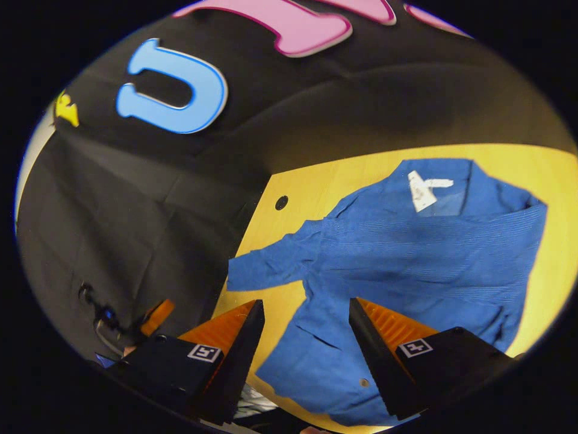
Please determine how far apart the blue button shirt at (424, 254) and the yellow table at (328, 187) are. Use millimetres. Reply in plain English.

The real-world distance between the blue button shirt at (424, 254) and the yellow table at (328, 187) is approximately 298 mm.

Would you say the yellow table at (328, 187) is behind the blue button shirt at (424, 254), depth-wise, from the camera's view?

Yes.

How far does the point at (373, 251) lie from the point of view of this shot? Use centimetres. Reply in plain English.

The point at (373, 251) lies at roughly 31.1 cm from the camera.

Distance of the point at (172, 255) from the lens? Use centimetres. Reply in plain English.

The point at (172, 255) has a depth from the camera of 86.7 cm.

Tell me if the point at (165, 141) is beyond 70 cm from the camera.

No.

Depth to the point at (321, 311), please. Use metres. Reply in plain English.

Looking through the camera, the point at (321, 311) is about 0.318 m away.

